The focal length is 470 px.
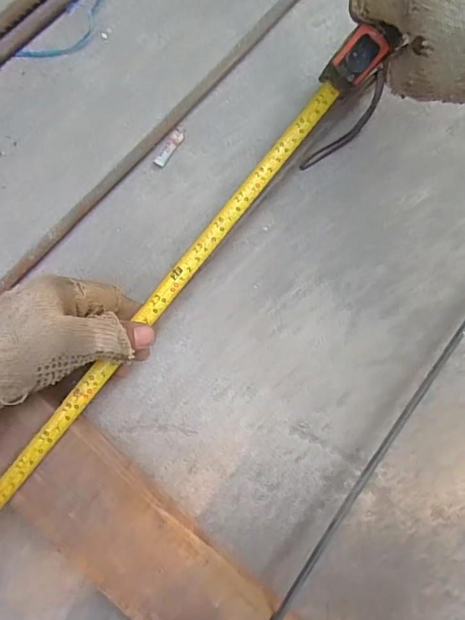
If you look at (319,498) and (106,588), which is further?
(319,498)

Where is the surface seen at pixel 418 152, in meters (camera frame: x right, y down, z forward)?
(0.161, -0.137, 0.410)

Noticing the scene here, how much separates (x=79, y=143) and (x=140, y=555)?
1.110 feet

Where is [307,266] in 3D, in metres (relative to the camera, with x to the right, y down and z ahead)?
(0.065, -0.037, 0.407)

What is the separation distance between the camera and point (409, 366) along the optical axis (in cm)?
40.3

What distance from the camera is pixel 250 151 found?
411mm

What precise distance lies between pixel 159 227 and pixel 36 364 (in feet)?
0.561

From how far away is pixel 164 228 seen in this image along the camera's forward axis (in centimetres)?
40.9

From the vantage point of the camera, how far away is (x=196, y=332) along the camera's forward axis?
0.406m

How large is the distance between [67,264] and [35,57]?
7.22 inches

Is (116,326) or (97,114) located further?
(97,114)

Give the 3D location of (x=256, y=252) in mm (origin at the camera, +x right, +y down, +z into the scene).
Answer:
(21, -49, 406)

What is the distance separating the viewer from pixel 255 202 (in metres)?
0.373

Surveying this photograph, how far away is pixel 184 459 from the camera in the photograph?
404 mm

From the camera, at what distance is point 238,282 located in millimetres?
405

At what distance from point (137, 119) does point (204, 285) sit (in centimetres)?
15.8

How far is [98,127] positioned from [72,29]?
8.9 cm

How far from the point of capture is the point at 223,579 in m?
0.348

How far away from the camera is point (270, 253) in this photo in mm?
406

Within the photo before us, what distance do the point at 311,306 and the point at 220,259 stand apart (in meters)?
0.089

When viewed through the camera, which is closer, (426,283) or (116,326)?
(116,326)
